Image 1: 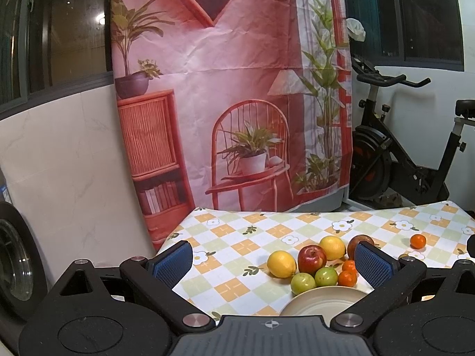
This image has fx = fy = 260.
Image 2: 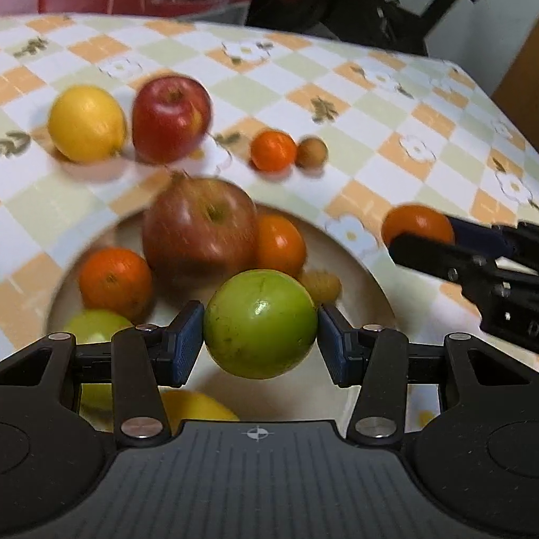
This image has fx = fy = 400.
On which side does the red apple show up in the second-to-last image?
right
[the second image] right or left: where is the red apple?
left
